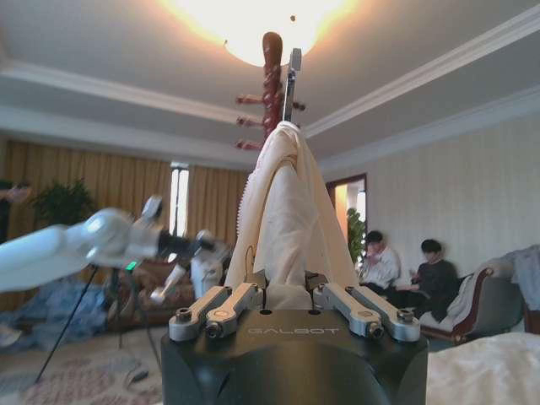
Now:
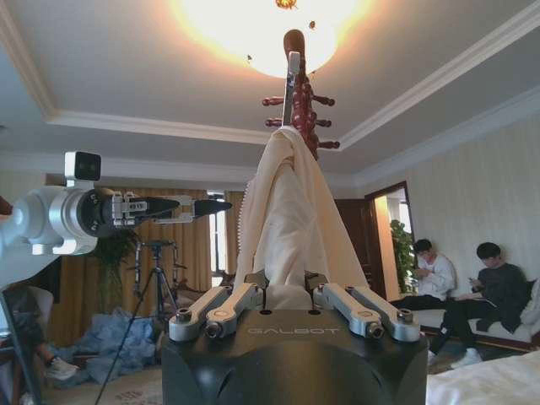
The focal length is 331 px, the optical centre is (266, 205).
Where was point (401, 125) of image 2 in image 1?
[368, 120]
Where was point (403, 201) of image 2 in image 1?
[362, 191]
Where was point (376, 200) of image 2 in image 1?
[337, 188]
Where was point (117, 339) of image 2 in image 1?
[67, 306]
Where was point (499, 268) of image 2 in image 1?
[436, 264]
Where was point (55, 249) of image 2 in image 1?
moved
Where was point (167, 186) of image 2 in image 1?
[129, 153]
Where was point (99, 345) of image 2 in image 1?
[46, 311]
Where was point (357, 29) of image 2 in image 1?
[337, 24]
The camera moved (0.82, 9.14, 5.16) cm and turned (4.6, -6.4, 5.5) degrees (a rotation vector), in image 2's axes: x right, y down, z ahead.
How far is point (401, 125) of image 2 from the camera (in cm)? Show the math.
Same point in image 1: (368, 120)
Lens distortion: small
Corrected for the turn = (368, 120) rotated by (-4.6, 6.4, -5.5) degrees = (400, 134)
Disparity in y = 134 - 125 = 9 px, too small to triangulate
Depth ≈ 377.0 cm
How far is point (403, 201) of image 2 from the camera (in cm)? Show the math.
Same point in image 1: (362, 191)
Lens distortion: small
Corrected for the turn = (362, 191) rotated by (-4.6, 6.4, -5.5) degrees = (403, 206)
Disparity in y = 206 - 201 = 5 px, too small to triangulate
Depth ≈ 494.2 cm
